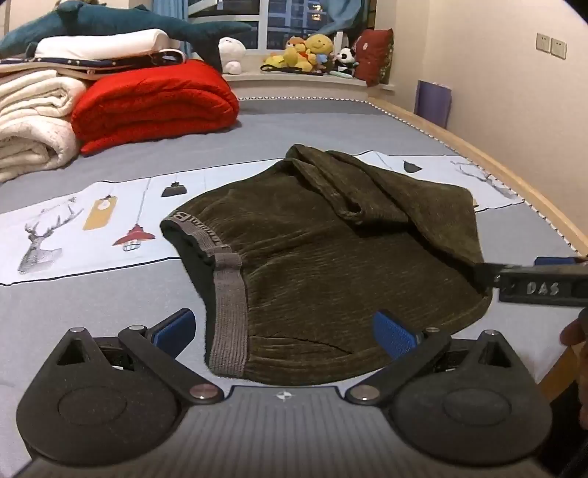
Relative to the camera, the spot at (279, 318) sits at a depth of 29.6 centimeters.
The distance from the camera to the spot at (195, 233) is 39.0 centimeters.
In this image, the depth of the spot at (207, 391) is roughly 6.0 centimeters.
